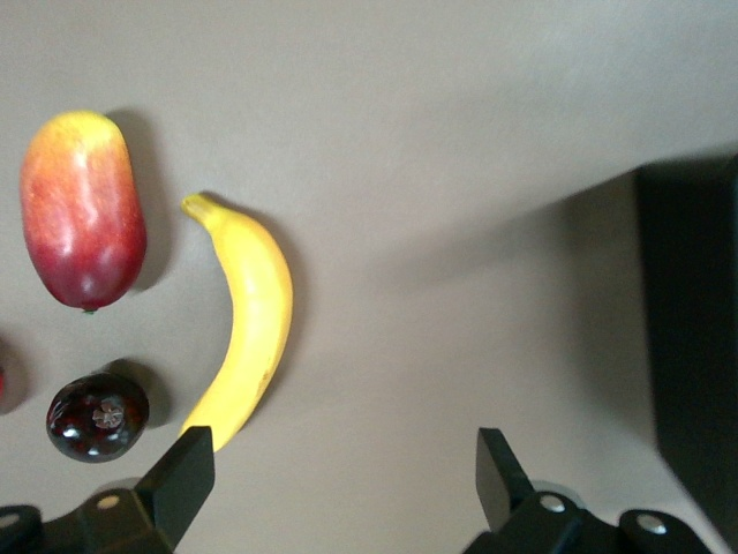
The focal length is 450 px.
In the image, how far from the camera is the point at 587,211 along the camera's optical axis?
0.955ft

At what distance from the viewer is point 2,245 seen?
31.9 cm

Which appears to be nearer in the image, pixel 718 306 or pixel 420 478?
pixel 718 306

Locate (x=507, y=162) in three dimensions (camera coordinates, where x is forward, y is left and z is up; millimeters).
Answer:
(286, -87, 77)

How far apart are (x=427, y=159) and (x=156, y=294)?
21.4 centimetres

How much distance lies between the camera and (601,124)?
277 mm

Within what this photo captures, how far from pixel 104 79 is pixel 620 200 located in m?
0.343

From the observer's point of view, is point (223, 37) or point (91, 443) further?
point (91, 443)

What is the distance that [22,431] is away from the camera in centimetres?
36.1

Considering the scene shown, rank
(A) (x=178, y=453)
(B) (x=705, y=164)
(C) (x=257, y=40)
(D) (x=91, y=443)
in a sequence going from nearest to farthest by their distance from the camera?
1. (A) (x=178, y=453)
2. (B) (x=705, y=164)
3. (C) (x=257, y=40)
4. (D) (x=91, y=443)

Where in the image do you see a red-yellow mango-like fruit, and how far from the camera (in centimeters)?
(83, 208), 25.5 centimeters

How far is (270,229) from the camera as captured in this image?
30.6cm

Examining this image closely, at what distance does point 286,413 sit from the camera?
1.127ft

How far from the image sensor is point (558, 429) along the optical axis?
0.335 meters

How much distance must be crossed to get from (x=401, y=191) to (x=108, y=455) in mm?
269

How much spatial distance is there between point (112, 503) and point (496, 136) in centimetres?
26.8

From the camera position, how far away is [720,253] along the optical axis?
20.4 centimetres

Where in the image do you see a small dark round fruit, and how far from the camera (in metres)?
(98,416), 0.296 metres

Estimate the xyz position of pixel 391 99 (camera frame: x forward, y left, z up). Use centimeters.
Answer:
(28.0, -1.2, 11.4)

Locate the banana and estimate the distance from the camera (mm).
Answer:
(248, 317), 284 mm
